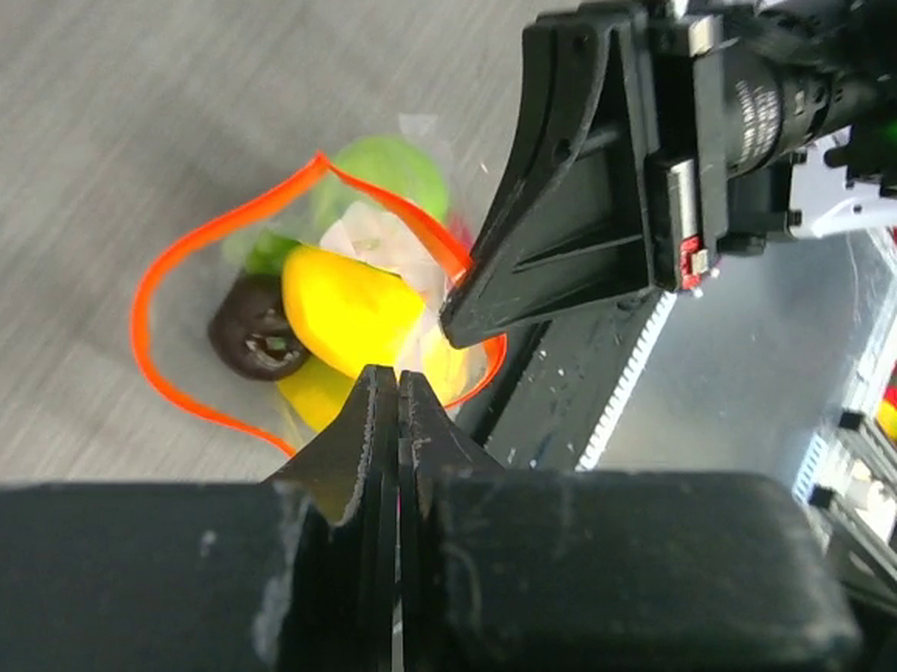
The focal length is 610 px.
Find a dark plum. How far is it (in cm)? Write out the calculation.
Position in the image: (256, 336)
Endpoints: (234, 285), (273, 380)
Size in pixels = √((273 − 234)² + (380 − 285)²) = 103 px
Physical size ≈ 6.6 cm
Distance = focal length × physical size / size in pixels = 610 × 6.6 / 103 = 39.1 cm
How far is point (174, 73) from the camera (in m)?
0.38
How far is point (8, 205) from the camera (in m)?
0.34
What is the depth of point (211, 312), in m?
0.40
